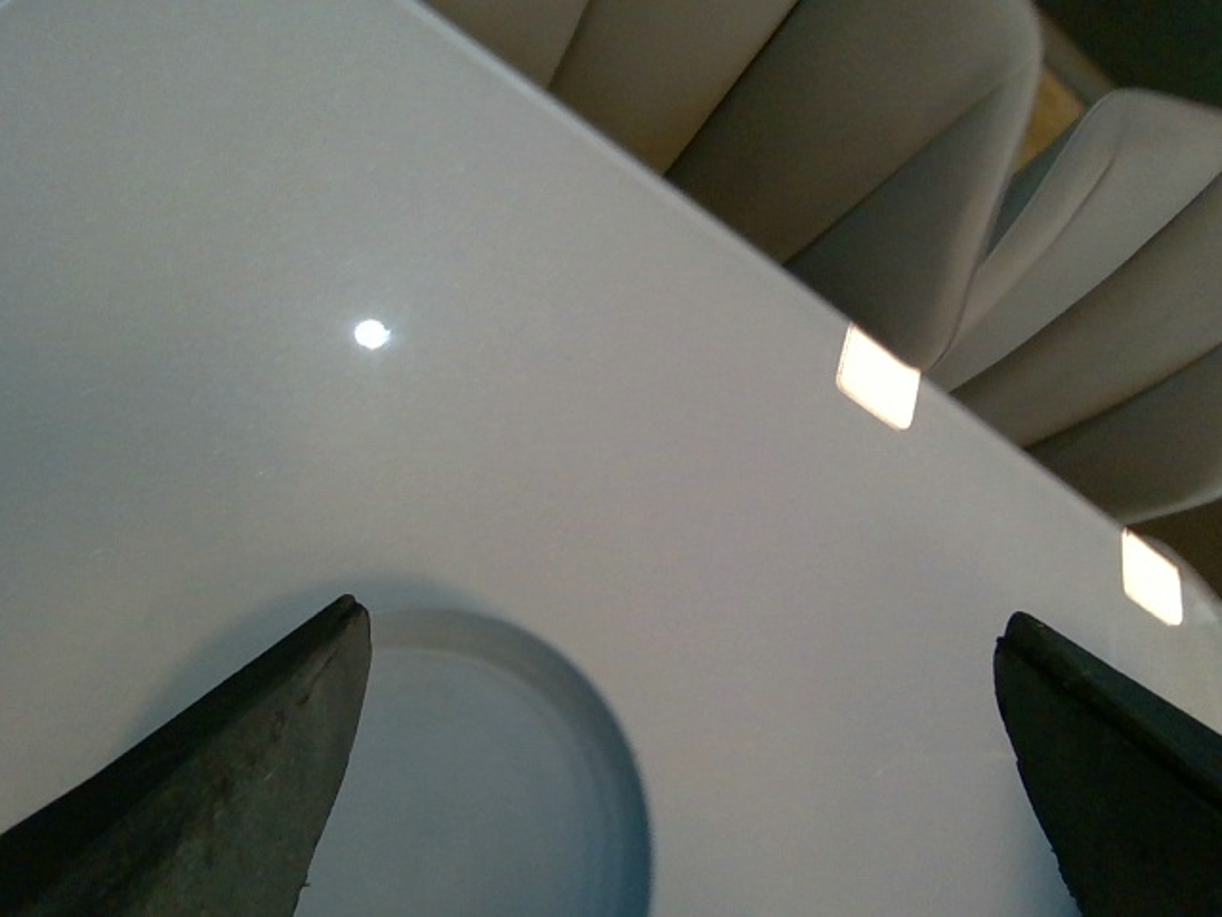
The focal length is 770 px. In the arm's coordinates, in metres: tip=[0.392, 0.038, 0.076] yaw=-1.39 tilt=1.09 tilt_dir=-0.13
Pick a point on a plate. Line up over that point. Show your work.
Plate: pixel (478, 784)
Where the gripper would land: (293, 777)
Error right in the picture: about 0.071 m
Error up in the picture: about 0.001 m
Picture right, in the arm's axes = (cos(yaw), sin(yaw)) = (cos(-1.39), sin(-1.39)) = (0.180, -0.984)
Picture up, in the arm's axes = (-sin(yaw), cos(yaw)) = (0.984, 0.180)
Move = error right * picture right + error up * picture up = 0.071 * (0.180, -0.984) + 0.001 * (0.984, 0.180) = (0.014, -0.070) m
Target = tip + move = (0.392, 0.038) + (0.014, -0.070) = (0.406, -0.032) m
Distance to move = sqrt(0.014^2 + (-0.070)^2) = 0.071 m
Lined up to begin with (within 0.02 m)? 0.071 >= 0.02, so no
